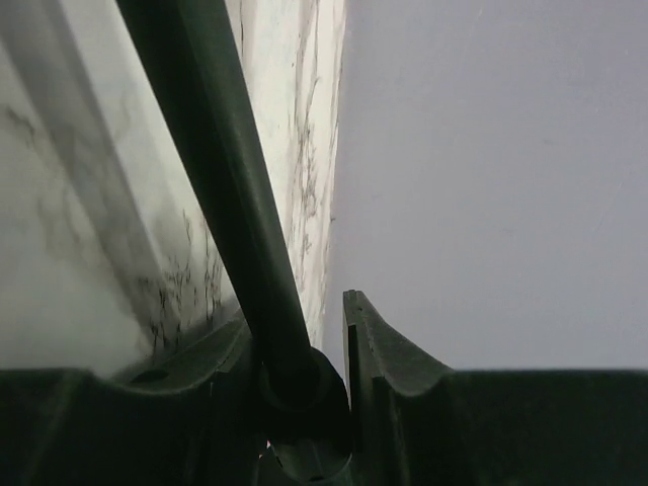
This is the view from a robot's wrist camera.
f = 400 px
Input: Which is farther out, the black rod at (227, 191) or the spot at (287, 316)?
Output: the spot at (287, 316)
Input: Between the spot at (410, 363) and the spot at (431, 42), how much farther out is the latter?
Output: 20.5 centimetres
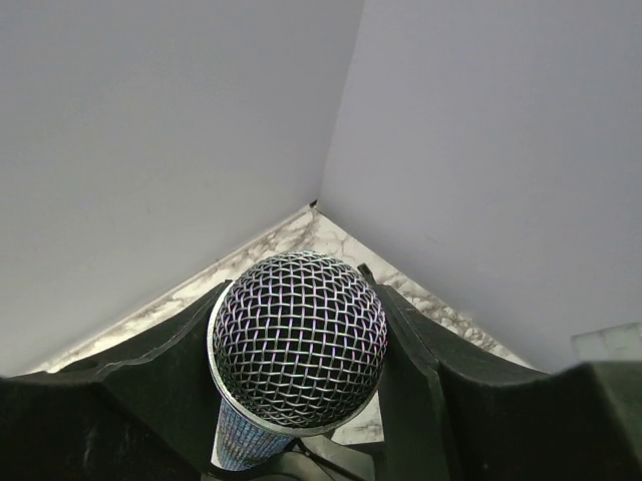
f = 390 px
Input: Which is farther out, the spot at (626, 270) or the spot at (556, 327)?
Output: the spot at (556, 327)
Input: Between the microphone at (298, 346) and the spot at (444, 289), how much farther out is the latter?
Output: 64.3 centimetres
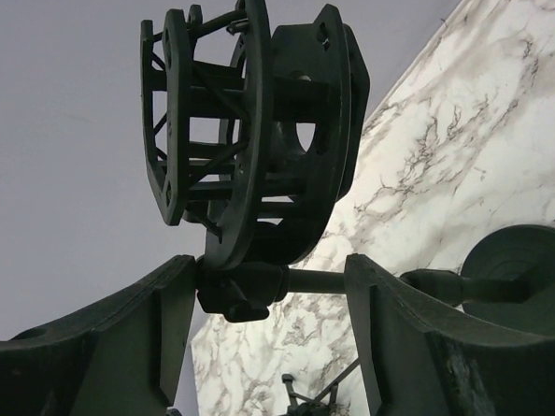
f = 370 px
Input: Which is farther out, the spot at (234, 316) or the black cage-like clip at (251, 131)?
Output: the spot at (234, 316)
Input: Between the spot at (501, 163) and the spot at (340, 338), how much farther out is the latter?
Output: 14.5 centimetres
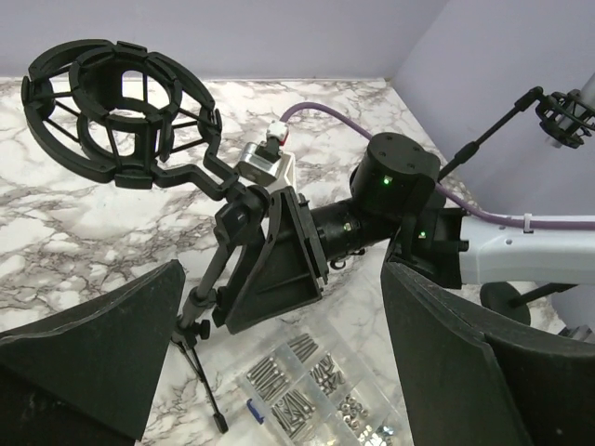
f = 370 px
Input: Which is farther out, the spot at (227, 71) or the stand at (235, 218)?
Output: the spot at (227, 71)
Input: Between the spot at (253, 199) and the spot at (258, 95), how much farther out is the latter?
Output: 52.8 centimetres
